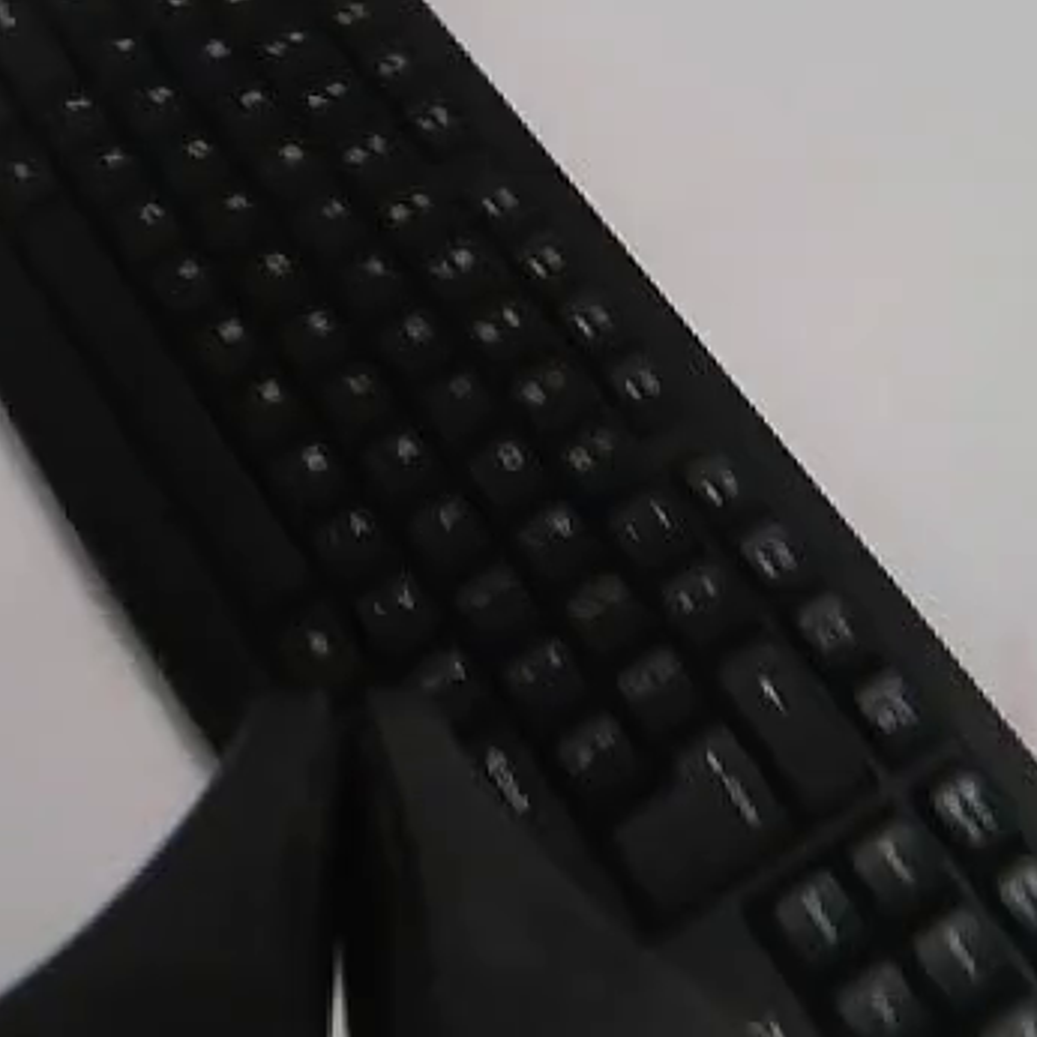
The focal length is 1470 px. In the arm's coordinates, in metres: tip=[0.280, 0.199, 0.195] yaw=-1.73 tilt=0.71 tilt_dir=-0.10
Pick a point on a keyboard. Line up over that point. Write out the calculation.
Keyboard: at (355, 307)
Where the gripper would land: (356, 949)
Error right in the picture ≈ -0.001 m
Error up in the picture ≈ 0.145 m
Picture right, in the arm's axes = (cos(yaw), sin(yaw)) = (cos(-1.73), sin(-1.73)) = (-0.159, -0.987)
Picture up, in the arm's axes = (-sin(yaw), cos(yaw)) = (0.987, -0.159)
Move = error right · picture right + error up · picture up = -0.001 · (-0.159, -0.987) + 0.145 · (0.987, -0.159) = (0.143, -0.022) m
Goal = tip + move = (0.280, 0.199) + (0.143, -0.022) = (0.423, 0.177) m
Distance to move = √(0.143² + (-0.022)²) = 0.145 m
Lined up already (within 0.02 m)? 0.145 ≥ 0.02, so no
